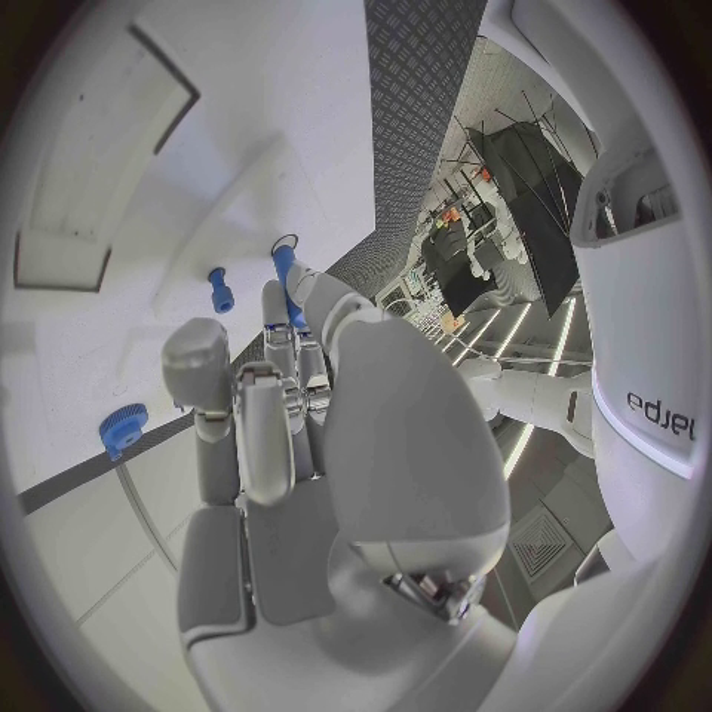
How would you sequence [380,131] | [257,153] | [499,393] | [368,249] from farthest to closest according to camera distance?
[499,393] > [368,249] > [380,131] > [257,153]

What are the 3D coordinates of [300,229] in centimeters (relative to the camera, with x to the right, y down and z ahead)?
(-3.5, -7.4, 13.3)

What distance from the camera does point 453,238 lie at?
1.387 meters

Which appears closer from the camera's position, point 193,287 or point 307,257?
point 193,287

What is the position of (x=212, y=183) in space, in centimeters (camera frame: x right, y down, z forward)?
(-5.8, -5.9, 6.2)

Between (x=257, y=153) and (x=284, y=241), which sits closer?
(x=257, y=153)

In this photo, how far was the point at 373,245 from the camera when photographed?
0.873 ft

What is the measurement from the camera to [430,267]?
1700 mm

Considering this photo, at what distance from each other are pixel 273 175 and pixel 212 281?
6.3cm

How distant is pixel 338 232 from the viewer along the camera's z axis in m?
0.173

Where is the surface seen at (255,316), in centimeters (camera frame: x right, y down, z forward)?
(-9.9, -3.3, 20.0)

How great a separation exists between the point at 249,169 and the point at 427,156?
16.5 centimetres

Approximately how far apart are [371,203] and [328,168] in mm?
79

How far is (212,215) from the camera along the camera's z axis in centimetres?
7.5

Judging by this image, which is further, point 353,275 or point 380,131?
point 353,275

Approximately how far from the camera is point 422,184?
188 millimetres

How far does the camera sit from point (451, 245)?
4.640 feet

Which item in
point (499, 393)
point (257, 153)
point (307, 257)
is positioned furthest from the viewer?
point (499, 393)

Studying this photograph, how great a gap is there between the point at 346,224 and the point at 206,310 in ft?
0.437

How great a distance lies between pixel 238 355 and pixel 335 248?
0.574ft

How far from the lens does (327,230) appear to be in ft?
0.519

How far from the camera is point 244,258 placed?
11.7 centimetres

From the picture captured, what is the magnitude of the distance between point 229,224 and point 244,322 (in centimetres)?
11.8
